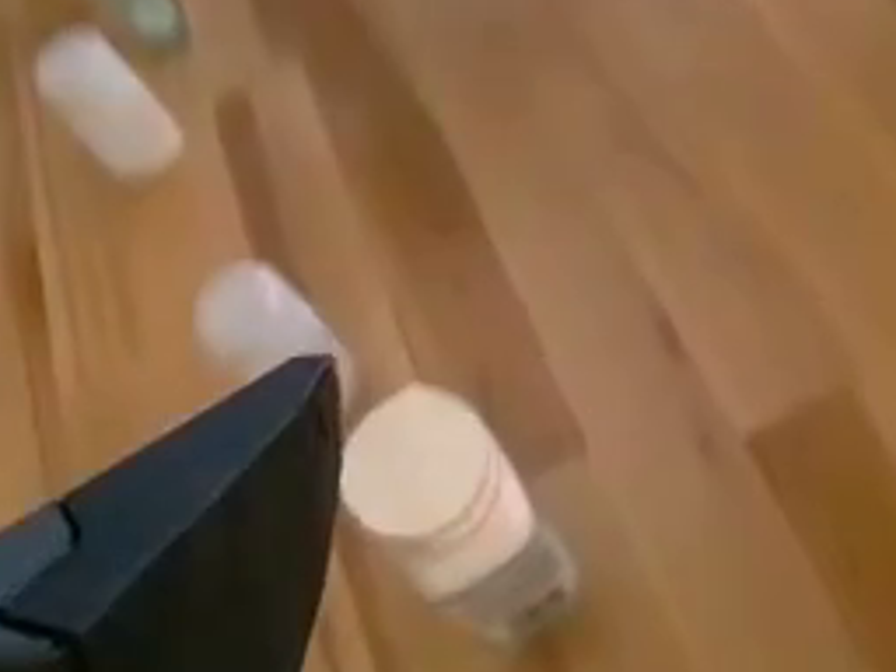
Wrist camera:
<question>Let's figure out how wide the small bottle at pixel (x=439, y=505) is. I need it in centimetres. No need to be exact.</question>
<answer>Roughly 4 cm</answer>
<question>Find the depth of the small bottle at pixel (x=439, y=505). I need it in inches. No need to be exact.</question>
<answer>Roughly 11 in</answer>
